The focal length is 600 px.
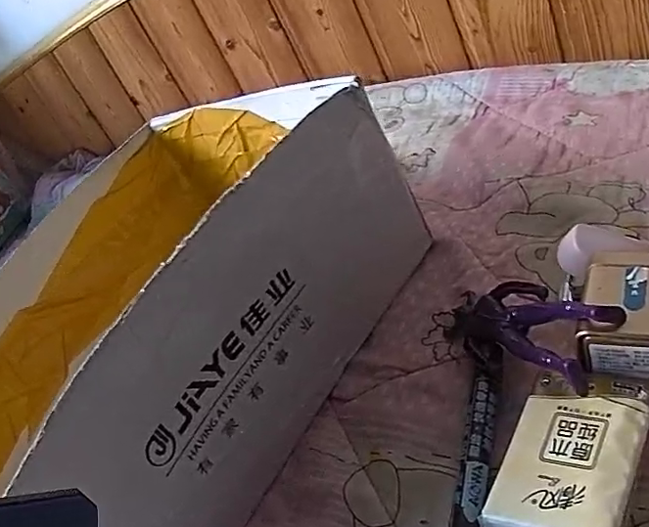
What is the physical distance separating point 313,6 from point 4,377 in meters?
0.440

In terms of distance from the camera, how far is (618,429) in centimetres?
19.8

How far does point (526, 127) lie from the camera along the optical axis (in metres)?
0.440

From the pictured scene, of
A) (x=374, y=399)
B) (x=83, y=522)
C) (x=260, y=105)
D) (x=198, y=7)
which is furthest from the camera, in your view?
(x=198, y=7)

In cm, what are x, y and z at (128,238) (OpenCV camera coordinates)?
(-15.4, -2.6, 45.9)

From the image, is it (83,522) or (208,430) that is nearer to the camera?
(83,522)

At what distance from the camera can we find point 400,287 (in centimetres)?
35.3

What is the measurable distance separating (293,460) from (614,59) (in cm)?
44.0

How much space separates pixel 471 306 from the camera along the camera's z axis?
1.003 ft

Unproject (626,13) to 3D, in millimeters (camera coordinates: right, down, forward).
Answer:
(241, -235, 448)

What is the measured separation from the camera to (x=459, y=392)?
10.94 inches

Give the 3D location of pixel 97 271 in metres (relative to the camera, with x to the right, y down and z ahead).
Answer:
(-0.174, -0.002, 0.442)

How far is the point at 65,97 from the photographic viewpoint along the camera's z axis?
0.827 meters

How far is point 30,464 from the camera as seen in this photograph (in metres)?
0.192

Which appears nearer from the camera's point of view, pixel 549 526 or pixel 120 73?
pixel 549 526

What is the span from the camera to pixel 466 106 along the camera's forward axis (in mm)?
503

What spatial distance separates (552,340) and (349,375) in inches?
4.27

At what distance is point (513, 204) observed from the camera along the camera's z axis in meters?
0.367

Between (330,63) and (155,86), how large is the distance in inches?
10.05

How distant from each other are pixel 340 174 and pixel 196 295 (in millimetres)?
98

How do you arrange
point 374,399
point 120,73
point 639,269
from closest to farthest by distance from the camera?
point 639,269
point 374,399
point 120,73

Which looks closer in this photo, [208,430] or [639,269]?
[639,269]

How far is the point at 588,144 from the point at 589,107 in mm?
59
